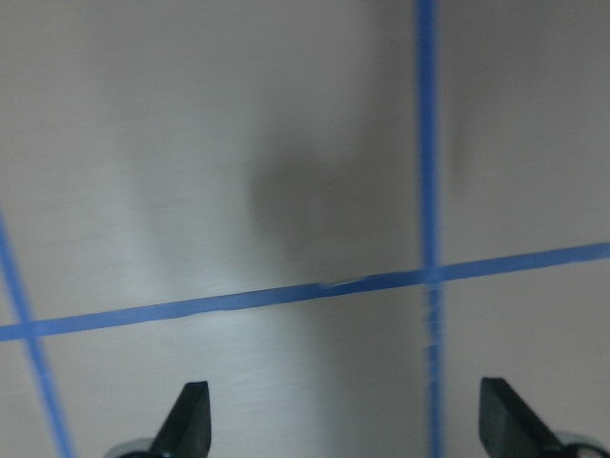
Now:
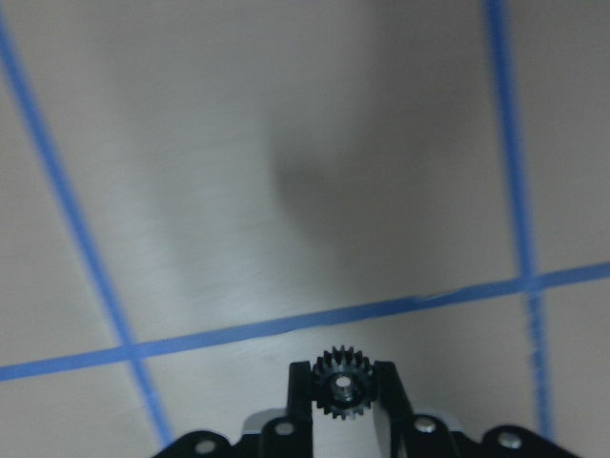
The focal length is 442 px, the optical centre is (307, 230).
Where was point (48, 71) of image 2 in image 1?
out of view
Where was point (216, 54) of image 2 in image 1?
out of view
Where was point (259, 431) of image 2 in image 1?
on the gripper
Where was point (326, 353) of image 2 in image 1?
moved
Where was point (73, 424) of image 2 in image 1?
out of view
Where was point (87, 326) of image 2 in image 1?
out of view
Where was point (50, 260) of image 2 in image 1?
out of view
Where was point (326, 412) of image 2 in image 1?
on the gripper
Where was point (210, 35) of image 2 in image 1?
out of view
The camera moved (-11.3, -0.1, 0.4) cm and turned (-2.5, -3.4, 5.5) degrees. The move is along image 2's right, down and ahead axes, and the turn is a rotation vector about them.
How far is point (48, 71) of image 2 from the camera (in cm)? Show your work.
Same point in image 1: out of view, so can't triangulate
Depth ≈ 22.2 cm
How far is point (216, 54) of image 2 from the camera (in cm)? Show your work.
Same point in image 1: out of view, so can't triangulate
Depth ≈ 22.0 cm
